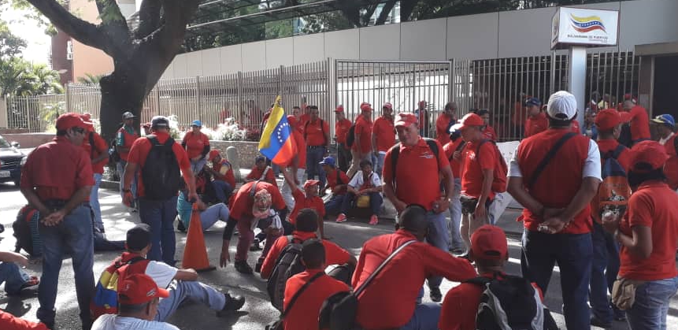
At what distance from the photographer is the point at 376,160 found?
38.8 ft

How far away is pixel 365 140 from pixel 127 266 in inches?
309

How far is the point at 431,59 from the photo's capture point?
19.6m

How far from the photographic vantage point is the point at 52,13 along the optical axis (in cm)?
1377

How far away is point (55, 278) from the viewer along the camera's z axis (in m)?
4.87

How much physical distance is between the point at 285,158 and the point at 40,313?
3692mm

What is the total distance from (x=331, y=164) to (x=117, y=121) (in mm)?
6953

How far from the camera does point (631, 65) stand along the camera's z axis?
14129mm

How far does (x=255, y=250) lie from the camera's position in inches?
299

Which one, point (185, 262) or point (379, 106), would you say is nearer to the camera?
point (185, 262)

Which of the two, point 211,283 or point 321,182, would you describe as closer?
point 211,283

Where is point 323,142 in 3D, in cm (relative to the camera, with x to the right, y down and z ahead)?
(-36, -50, 1260)

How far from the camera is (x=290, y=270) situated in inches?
172

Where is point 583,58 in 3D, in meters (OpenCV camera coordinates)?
(4.62, -2.01, 10.81)

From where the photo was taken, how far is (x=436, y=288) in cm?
555

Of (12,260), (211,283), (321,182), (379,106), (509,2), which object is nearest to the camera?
(12,260)

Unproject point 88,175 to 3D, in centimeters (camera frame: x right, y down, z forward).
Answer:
(-220, 9, 485)

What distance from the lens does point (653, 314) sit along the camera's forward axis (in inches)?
133

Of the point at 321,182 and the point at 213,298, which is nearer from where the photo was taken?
the point at 213,298

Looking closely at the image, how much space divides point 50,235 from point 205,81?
1487 centimetres

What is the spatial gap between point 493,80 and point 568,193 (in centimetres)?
1248

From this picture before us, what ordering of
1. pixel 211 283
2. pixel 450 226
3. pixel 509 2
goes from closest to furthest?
1. pixel 211 283
2. pixel 450 226
3. pixel 509 2

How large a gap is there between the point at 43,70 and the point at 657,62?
3557 cm
